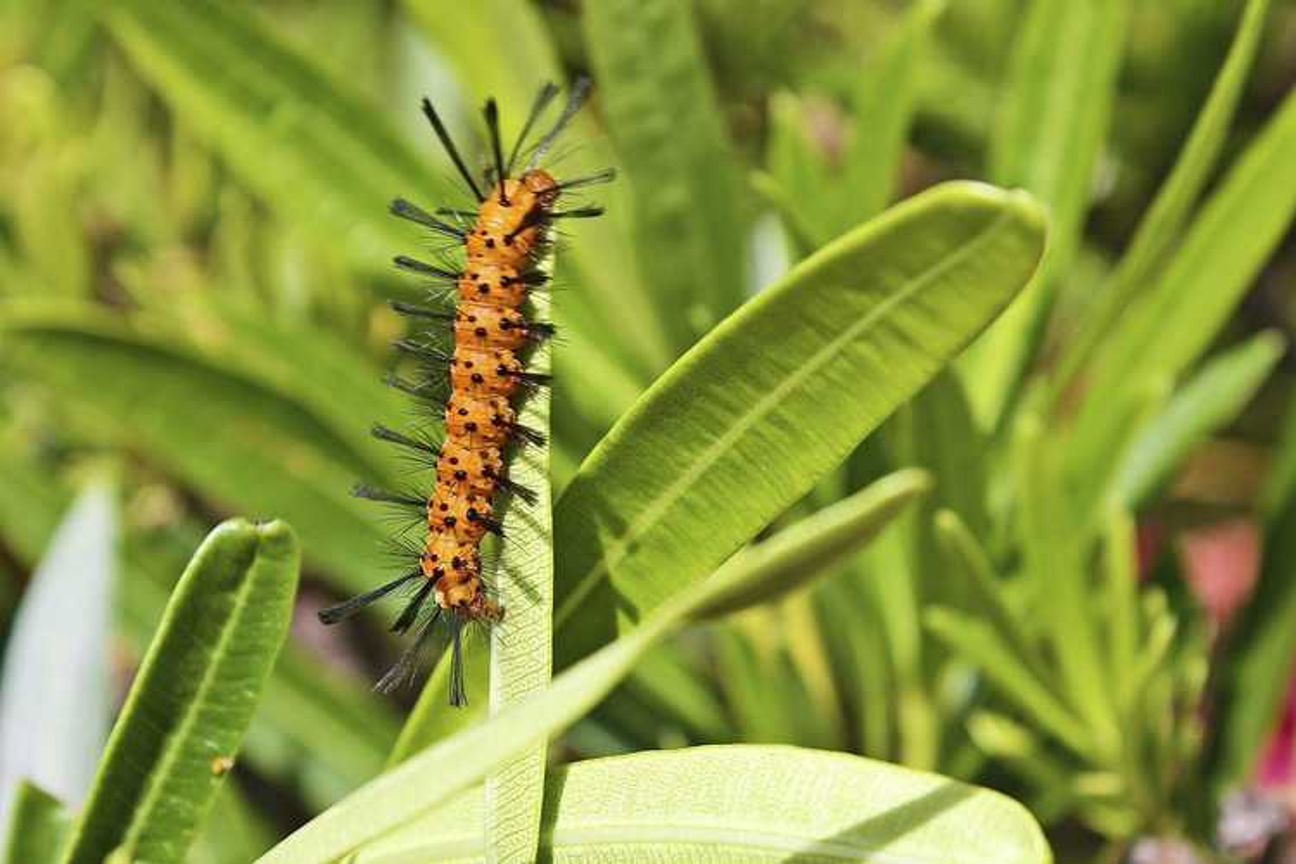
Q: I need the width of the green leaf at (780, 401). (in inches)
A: about 0.5 inches
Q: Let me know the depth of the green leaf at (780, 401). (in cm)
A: about 17.0 centimeters
